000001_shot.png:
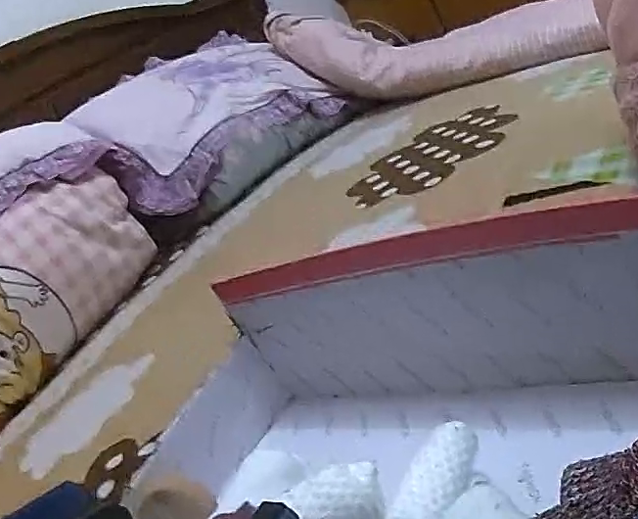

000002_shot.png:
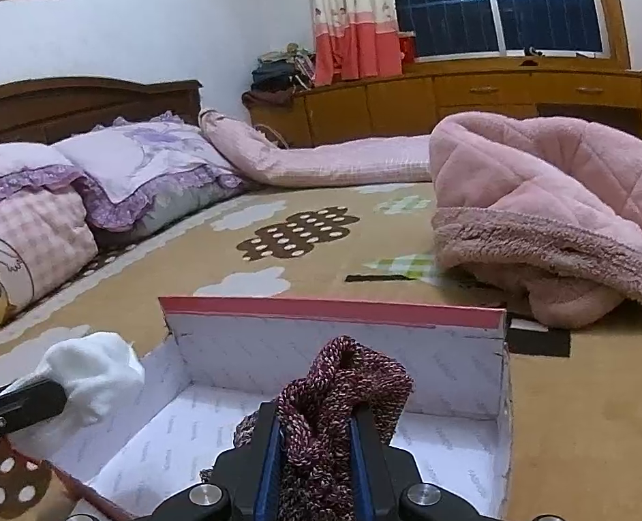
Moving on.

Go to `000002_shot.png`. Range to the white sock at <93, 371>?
approximately 18.4 cm
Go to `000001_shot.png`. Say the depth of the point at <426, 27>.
approximately 238.7 cm
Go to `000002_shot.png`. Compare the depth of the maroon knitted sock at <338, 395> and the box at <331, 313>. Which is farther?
the box
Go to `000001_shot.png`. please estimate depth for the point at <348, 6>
approximately 254.3 cm
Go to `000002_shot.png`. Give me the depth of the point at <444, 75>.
approximately 202.9 cm
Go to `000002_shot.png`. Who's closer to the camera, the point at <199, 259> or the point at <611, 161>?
the point at <611, 161>
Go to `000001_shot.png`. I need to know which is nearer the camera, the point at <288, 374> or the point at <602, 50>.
the point at <288, 374>
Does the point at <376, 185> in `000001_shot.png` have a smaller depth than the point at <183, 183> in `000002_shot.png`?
yep
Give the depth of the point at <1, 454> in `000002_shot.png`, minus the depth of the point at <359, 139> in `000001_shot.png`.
-74.4 cm
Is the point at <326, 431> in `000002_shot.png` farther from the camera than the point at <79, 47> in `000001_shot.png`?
nope
